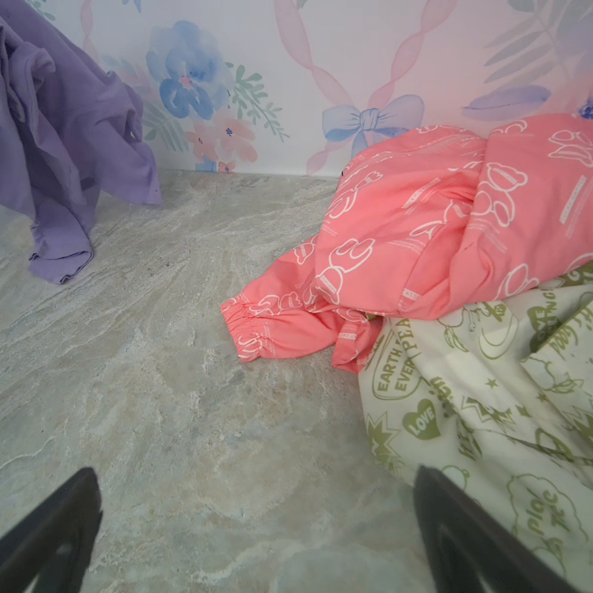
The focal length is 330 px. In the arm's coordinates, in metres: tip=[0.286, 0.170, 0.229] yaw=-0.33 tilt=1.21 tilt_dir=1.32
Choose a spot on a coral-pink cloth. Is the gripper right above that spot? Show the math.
Coral-pink cloth: pixel (462, 217)
Spot straight below the gripper: (308, 565)
Error right in the image ~ 0.153 m
Error up in the image ~ 0.195 m
Image right, in the arm's axes = (cos(yaw), sin(yaw)) = (cos(-0.33), sin(-0.33)) = (0.946, -0.324)
Image up, in the arm's axes = (-sin(yaw), cos(yaw)) = (0.324, 0.946)
Move = error right * image right + error up * image up = 0.153 * (0.946, -0.324) + 0.195 * (0.324, 0.946) = (0.208, 0.135) m
Goal = tip + move = (0.286, 0.170) + (0.208, 0.135) = (0.494, 0.305) m
Distance to move = sqrt(0.208**2 + 0.135**2) = 0.248 m
Lined up (within 0.02 m)? 0.248 >= 0.02, so no
